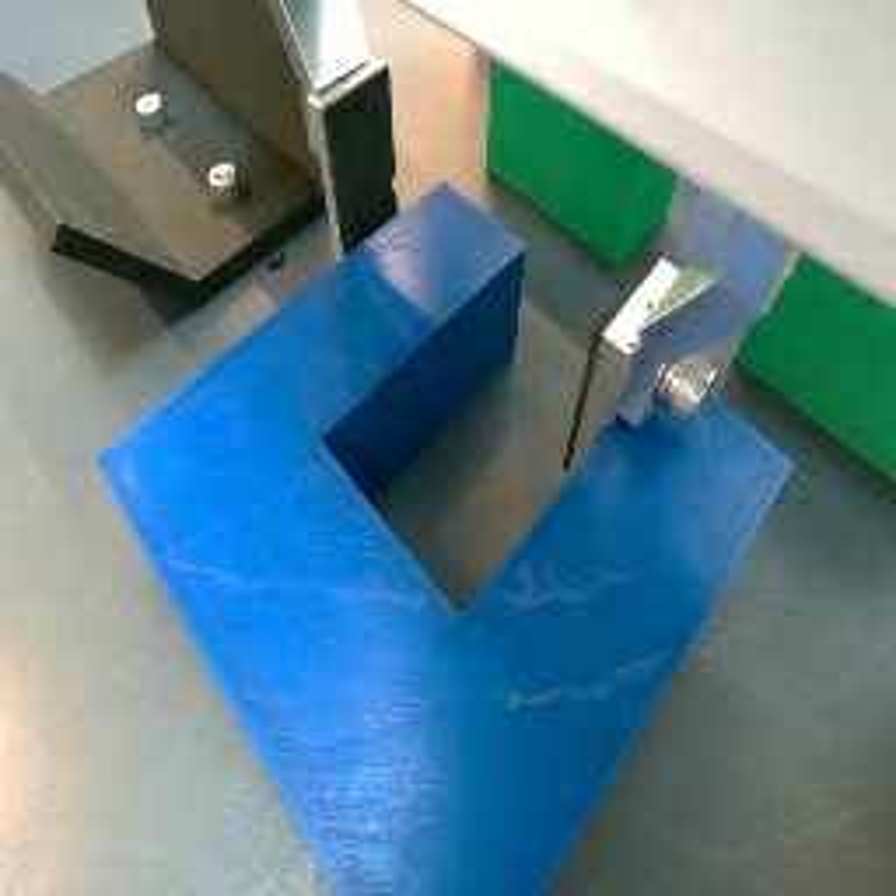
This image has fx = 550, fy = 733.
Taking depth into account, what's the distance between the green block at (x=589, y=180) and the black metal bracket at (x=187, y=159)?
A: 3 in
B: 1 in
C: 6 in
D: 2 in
C
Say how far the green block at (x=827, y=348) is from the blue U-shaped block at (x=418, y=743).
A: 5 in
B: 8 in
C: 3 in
A
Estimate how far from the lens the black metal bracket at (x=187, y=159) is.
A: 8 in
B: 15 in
A
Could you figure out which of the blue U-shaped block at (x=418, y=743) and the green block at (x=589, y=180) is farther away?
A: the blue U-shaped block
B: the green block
B
